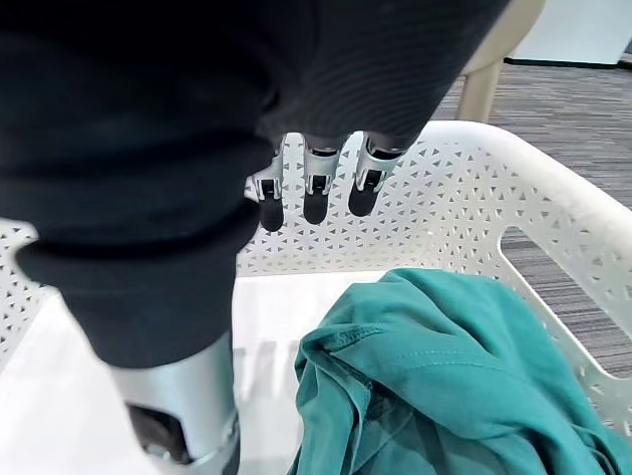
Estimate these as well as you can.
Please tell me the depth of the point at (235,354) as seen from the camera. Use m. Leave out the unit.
0.221

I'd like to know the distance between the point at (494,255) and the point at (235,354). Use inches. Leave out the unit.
7.5

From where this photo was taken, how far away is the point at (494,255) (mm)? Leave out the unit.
193

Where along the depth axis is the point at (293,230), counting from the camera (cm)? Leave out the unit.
25.0

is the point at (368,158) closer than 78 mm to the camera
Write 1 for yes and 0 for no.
0

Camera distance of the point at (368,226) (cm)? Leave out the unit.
26.0

